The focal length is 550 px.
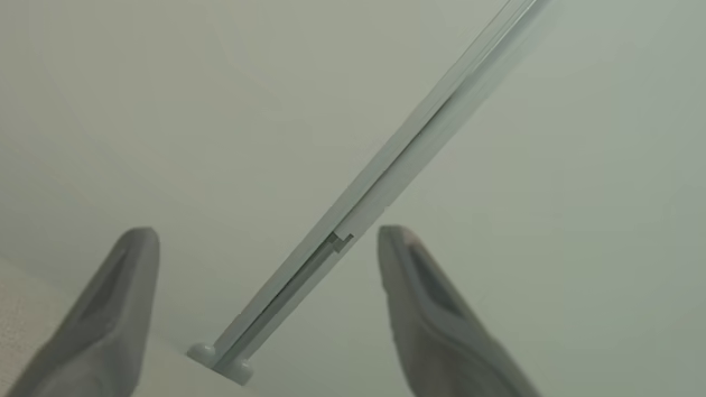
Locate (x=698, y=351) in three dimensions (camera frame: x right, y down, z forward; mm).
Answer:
(655, 293, 1127)

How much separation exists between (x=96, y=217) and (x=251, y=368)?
343 millimetres

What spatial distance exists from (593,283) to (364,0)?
2.035 ft

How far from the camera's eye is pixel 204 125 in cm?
66.7

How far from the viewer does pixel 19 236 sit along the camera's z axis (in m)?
0.636

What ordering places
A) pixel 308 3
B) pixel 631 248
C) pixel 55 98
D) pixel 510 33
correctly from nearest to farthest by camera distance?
pixel 55 98 → pixel 308 3 → pixel 510 33 → pixel 631 248

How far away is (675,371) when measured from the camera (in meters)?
1.131

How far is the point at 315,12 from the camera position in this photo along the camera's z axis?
663 millimetres

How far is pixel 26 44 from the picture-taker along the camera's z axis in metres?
0.563

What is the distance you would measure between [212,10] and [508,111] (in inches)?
16.91

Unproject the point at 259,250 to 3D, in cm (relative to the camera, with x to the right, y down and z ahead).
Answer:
(-13.1, 7.3, 76.0)

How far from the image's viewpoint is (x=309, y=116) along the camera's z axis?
0.711 m

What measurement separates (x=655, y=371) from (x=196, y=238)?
0.913m

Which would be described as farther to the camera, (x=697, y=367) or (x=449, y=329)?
(x=697, y=367)

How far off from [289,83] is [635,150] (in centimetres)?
55.5

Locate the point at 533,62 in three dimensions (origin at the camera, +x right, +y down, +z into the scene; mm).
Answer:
(243, -186, 790)

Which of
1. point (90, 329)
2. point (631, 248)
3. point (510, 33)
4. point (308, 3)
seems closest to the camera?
point (90, 329)

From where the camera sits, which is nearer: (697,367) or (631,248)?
(631,248)

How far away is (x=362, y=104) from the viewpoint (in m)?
0.729

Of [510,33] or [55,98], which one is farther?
[510,33]

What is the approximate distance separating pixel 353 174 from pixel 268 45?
0.211 metres

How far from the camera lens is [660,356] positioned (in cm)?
110.1

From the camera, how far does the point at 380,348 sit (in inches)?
35.44
